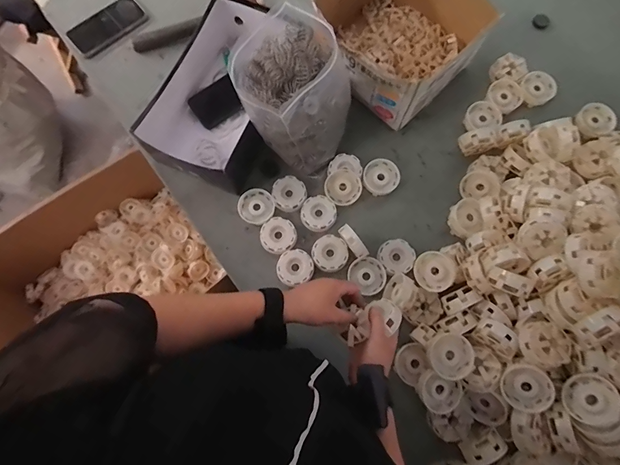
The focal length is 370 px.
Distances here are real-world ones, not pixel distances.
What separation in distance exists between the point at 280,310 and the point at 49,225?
39.94 inches

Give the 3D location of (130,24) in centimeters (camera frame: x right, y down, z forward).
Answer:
(-39.8, -46.5, 82.8)

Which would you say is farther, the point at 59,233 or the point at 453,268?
the point at 59,233

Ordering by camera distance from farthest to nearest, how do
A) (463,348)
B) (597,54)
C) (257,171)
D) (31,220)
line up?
(31,220) > (597,54) > (257,171) > (463,348)

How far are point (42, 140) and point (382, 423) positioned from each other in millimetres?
1542

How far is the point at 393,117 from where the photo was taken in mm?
732

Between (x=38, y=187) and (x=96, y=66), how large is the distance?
828mm

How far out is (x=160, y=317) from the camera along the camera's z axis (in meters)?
0.403

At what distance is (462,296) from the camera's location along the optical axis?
624 mm

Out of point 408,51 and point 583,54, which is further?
point 583,54

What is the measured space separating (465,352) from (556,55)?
88.5cm

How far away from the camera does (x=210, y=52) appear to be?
760mm

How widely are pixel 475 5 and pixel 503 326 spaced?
0.585m

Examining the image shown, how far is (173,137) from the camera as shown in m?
0.739

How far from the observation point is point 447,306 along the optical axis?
63.7 cm

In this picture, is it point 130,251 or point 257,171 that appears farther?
point 130,251

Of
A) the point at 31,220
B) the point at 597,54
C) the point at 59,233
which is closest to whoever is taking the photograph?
the point at 597,54

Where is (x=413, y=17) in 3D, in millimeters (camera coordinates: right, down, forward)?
(220, -453, 783)

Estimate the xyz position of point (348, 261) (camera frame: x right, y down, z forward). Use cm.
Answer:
(7.3, 5.4, 68.7)

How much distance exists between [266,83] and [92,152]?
1249mm

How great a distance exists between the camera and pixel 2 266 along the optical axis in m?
1.139

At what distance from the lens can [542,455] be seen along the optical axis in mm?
552

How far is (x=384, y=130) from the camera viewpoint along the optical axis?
783 mm
